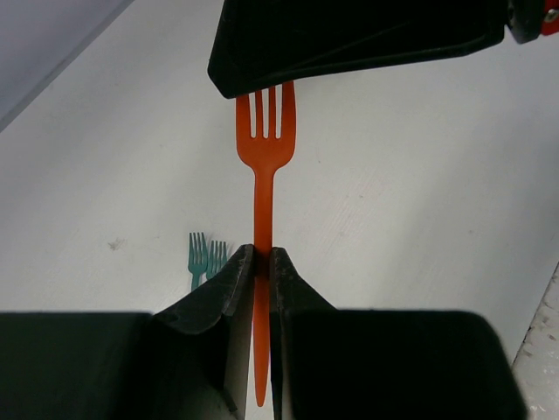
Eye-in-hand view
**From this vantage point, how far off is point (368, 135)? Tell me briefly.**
Its depth is about 438 millimetres.

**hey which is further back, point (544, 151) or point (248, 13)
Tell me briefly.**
My answer is point (544, 151).

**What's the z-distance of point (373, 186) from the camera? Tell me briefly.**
Depth: 415 millimetres.

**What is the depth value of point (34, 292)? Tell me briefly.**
It's about 403 millimetres away.

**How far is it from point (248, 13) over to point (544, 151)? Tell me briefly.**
Looks like 467 millimetres.

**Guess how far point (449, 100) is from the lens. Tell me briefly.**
About 446 millimetres from the camera.

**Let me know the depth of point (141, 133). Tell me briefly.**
Maybe 464 millimetres.

